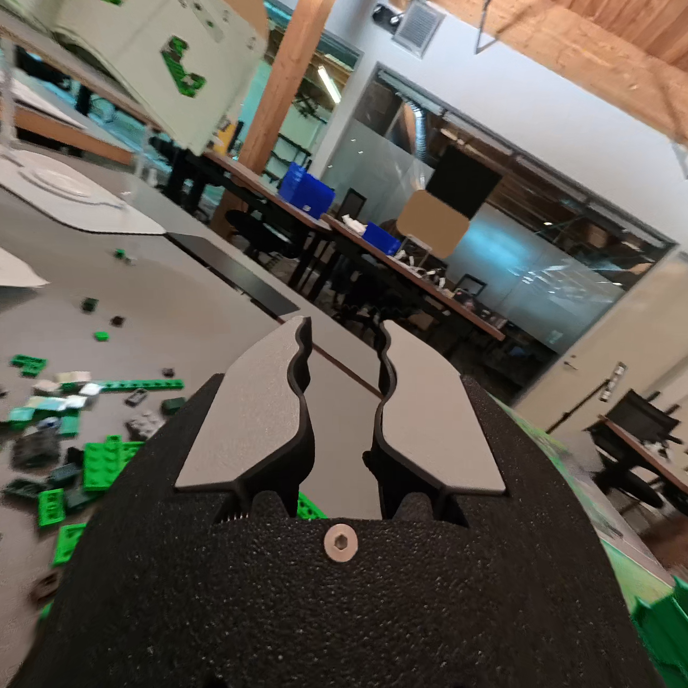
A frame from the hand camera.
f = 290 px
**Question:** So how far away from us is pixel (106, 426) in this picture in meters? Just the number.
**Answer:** 0.19

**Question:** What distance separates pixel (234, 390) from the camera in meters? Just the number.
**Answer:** 0.09

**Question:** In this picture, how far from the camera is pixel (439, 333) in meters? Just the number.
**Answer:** 3.67

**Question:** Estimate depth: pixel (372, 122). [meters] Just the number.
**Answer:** 3.63

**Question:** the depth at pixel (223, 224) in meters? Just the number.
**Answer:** 2.73

